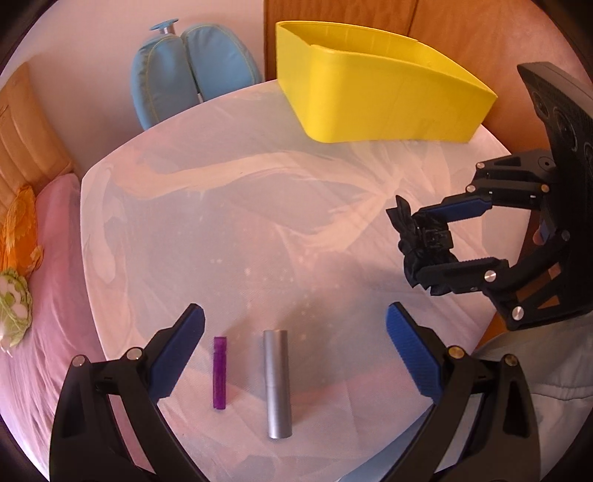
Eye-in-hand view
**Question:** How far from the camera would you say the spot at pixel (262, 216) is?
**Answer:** Roughly 210 mm from the viewpoint.

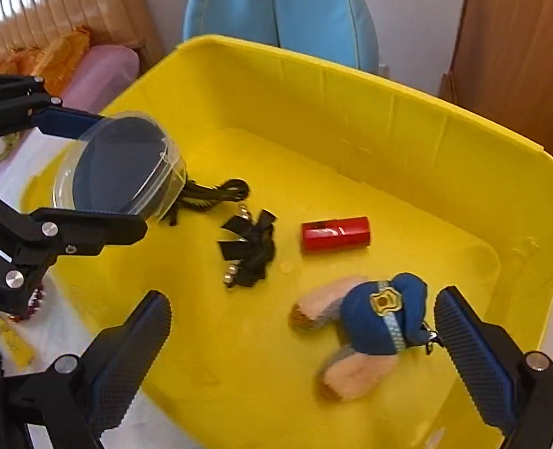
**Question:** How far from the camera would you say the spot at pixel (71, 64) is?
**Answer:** Roughly 951 mm from the viewpoint.

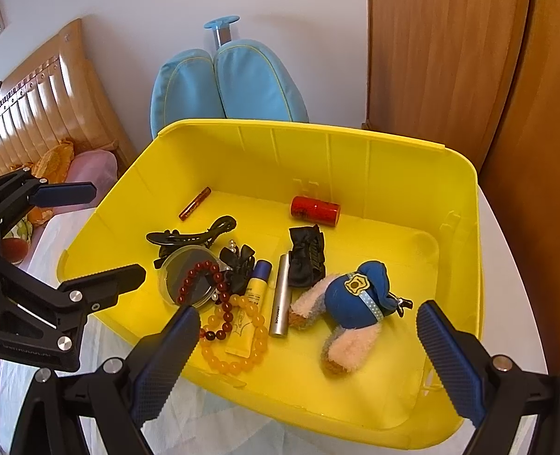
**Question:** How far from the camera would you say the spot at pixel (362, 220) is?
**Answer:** Roughly 323 mm from the viewpoint.

